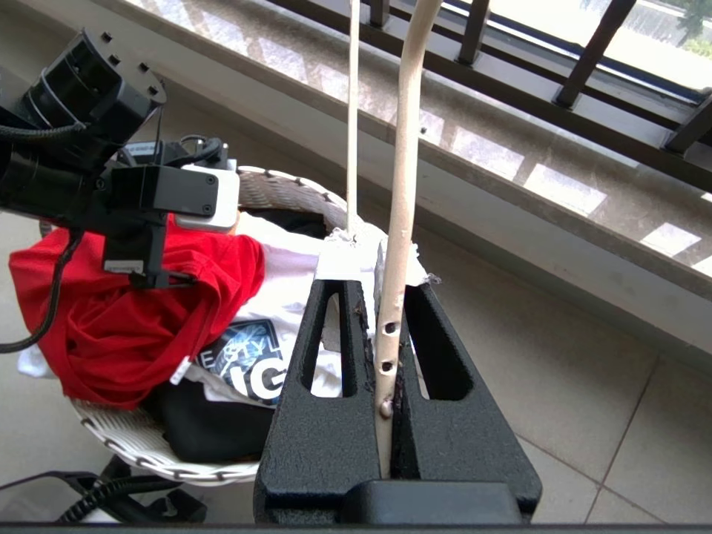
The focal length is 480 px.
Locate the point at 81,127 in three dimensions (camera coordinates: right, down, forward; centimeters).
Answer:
(-14.4, -7.3, 24.5)

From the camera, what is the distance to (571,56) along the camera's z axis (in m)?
0.592

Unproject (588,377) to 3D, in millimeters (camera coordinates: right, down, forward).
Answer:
(365, 174, 783)

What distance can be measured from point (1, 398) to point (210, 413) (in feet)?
1.932

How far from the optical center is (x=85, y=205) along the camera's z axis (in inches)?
11.58

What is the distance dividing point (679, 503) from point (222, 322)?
71.1cm

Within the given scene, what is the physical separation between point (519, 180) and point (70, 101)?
1.634 feet

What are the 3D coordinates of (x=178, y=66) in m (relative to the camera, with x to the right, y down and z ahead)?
(-0.315, -0.356, 0.837)

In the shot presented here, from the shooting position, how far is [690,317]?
2.143ft

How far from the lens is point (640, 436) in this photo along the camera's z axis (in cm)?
75.4

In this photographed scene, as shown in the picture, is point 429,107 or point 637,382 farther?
point 637,382

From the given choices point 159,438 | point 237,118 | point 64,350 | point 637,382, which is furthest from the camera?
point 237,118

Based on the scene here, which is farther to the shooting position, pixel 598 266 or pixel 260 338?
pixel 598 266

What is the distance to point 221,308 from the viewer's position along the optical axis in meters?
0.458

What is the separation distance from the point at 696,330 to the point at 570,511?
1.029ft

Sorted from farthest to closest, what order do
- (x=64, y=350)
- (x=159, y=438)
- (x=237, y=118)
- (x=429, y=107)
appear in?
(x=237, y=118) > (x=429, y=107) > (x=159, y=438) > (x=64, y=350)

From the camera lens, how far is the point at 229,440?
47.7cm

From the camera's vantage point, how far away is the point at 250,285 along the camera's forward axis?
49.2 cm

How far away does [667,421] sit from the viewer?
2.485ft

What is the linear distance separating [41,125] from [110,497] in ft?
1.503

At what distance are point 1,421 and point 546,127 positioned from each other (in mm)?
982

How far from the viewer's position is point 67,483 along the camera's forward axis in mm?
534

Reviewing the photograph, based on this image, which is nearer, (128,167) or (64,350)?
(128,167)
